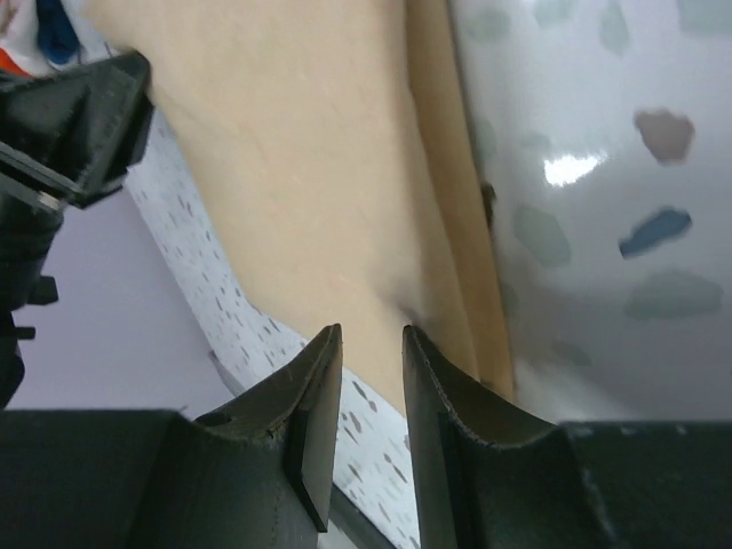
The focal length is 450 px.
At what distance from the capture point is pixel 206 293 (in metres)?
0.56

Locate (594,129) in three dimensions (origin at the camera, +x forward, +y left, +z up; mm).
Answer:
(89, -44, 30)

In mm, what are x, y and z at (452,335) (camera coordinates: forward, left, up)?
(138, -24, -17)

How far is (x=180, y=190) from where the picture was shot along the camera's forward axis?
1.334ft

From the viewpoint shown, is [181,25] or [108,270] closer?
[181,25]

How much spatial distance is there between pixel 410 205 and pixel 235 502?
0.298 ft

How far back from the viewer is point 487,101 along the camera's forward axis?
105 millimetres

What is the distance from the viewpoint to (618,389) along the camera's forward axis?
0.12 m

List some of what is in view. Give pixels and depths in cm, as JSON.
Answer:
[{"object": "tan t-shirt", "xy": [299, 170], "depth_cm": 17.2}]

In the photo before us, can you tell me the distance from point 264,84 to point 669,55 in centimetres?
12.8

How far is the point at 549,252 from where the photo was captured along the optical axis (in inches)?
4.41

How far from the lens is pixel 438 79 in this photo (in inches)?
4.14

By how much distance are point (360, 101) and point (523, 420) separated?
9.0 centimetres

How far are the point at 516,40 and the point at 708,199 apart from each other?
48 millimetres

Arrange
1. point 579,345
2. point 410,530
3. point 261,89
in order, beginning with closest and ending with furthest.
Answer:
point 579,345 < point 261,89 < point 410,530

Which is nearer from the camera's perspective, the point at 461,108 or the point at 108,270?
the point at 461,108

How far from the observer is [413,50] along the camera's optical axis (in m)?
0.10

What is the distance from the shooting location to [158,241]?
0.70 m
